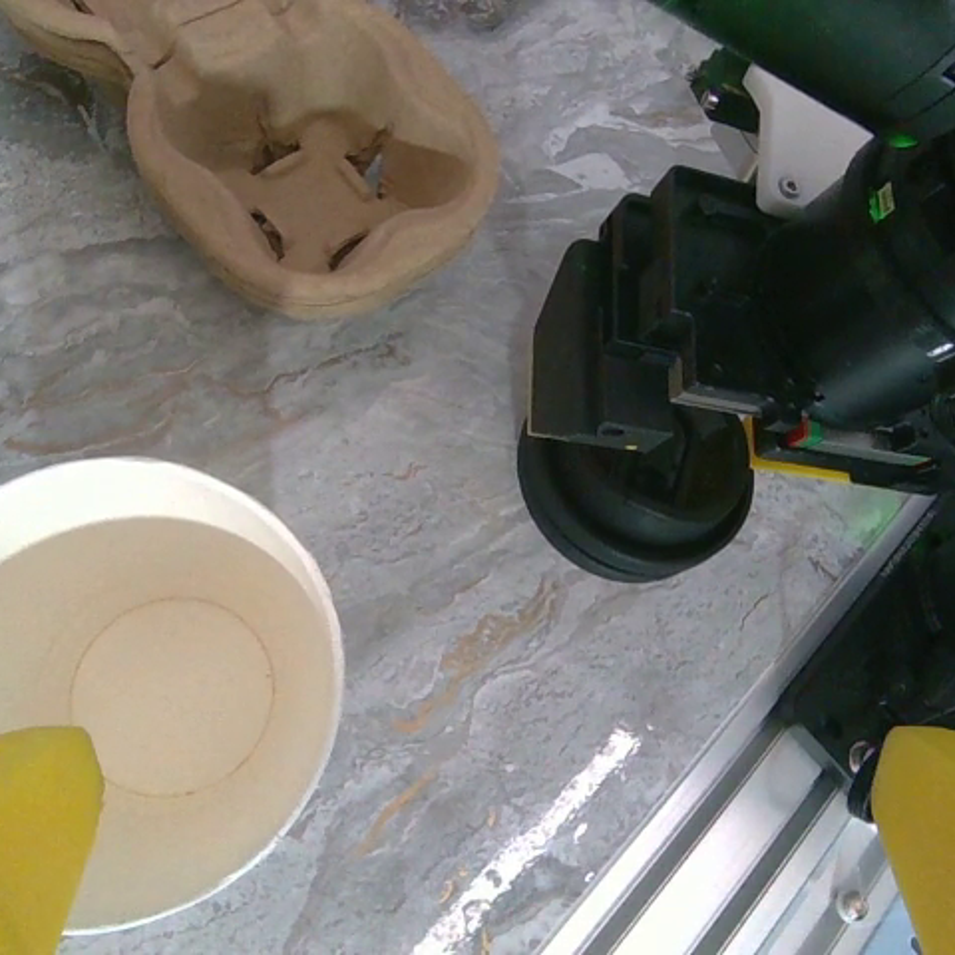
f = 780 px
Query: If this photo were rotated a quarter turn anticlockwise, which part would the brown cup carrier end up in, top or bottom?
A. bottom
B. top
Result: A
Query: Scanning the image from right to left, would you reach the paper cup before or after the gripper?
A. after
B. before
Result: A
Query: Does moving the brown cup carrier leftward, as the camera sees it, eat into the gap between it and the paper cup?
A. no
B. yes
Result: B
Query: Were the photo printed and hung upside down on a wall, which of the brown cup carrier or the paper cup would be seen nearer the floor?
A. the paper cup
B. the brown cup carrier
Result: B
